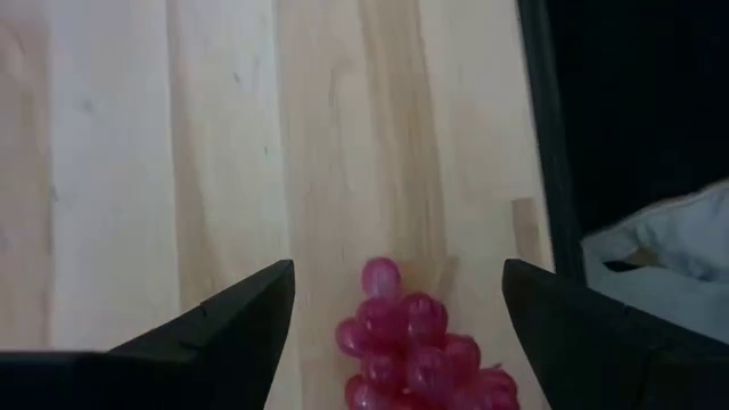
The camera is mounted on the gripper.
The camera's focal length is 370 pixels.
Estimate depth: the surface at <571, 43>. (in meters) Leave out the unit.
0.226
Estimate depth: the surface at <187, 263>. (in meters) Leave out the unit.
0.153
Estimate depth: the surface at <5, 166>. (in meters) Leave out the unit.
0.140
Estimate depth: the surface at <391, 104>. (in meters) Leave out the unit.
0.186
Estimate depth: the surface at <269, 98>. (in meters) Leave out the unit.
0.170
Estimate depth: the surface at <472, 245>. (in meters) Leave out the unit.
0.190
